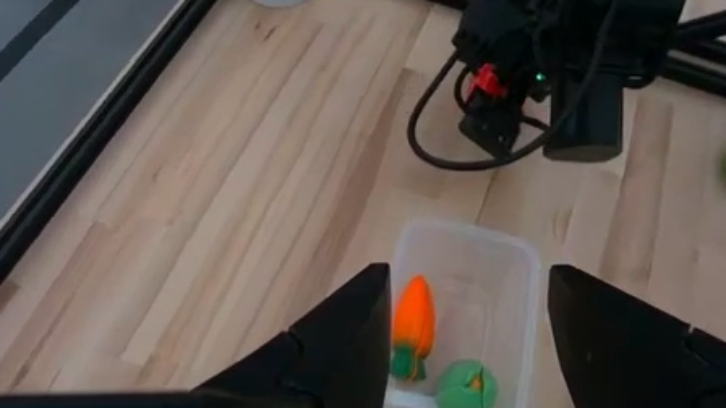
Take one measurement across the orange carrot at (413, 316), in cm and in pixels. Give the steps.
True span ≈ 8.9 cm
Edge pixels: (411, 381), (415, 276)
Apparent span = √((415 - 411)² + (381 - 276)²) = 105 px
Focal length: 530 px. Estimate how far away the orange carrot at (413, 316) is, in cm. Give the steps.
Depth = focal length · true span / apparent span = 530 · 8.9 / 105 = 44.9 cm
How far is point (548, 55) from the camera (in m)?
0.42
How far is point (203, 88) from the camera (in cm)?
58.2
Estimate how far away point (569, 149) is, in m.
0.41
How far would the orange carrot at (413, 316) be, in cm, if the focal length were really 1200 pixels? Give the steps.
Depth = focal length · true span / apparent span = 1200 · 8.9 / 105 = 101.7 cm
